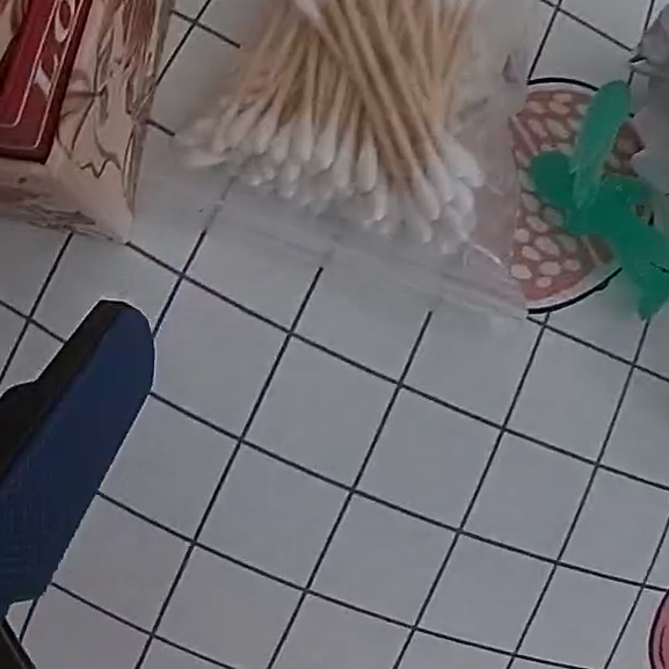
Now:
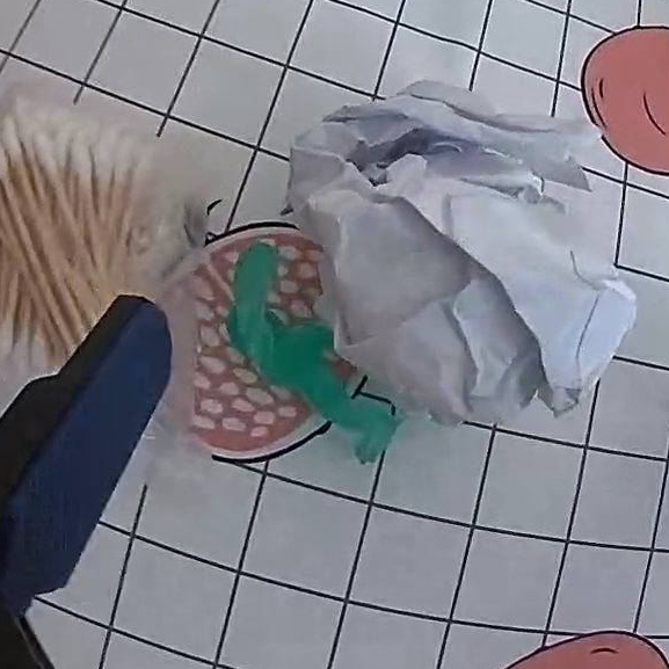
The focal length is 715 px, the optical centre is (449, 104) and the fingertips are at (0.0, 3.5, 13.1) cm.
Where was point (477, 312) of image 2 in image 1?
out of view
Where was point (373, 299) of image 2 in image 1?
out of view
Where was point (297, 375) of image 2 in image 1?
[611, 222]
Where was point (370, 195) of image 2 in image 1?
out of view
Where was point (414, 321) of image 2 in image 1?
out of view
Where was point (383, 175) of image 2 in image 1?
out of view
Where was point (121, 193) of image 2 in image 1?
[461, 18]
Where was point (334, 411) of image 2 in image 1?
[634, 263]
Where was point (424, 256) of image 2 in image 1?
out of view
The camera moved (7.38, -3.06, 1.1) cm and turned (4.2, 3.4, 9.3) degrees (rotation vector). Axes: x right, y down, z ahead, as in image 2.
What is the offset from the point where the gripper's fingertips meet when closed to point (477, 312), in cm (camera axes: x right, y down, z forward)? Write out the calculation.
Same point in image 1: out of view, so can't triangulate
Estimated depth ≈ 11.9 cm
Right of the camera = (x − centre x) × depth ÷ focal length = (477 − 449) × 11.9 ÷ 715 = 0.5 cm
Down from the camera = (y − centre y) × depth ÷ focal length = (312 − 104) × 11.9 ÷ 715 = 3.5 cm
From the fingertips = (right, down, depth) − fingertips = (0.5, 3.5, 11.9) − (0.0, 3.5, 13.1) = (0.5, 0.0, -1.2) cm
Would the fingertips close on that exact spot? yes
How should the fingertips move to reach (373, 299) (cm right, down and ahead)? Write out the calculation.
Same point in image 1: out of view, so can't triangulate
Estimated depth ≈ 12.1 cm
Right of the camera = (x − centre x) × depth ÷ focal length = (373 − 449) × 12.1 ÷ 715 = -1.3 cm
Down from the camera = (y − centre y) × depth ÷ focal length = (299 − 104) × 12.1 ÷ 715 = 3.3 cm
From the fingertips = (right, down, depth) − fingertips = (-1.3, 3.3, 12.1) − (0.0, 3.5, 13.1) = (-1.3, -0.2, -1.0) cm
Would the fingertips close on that exact spot? yes
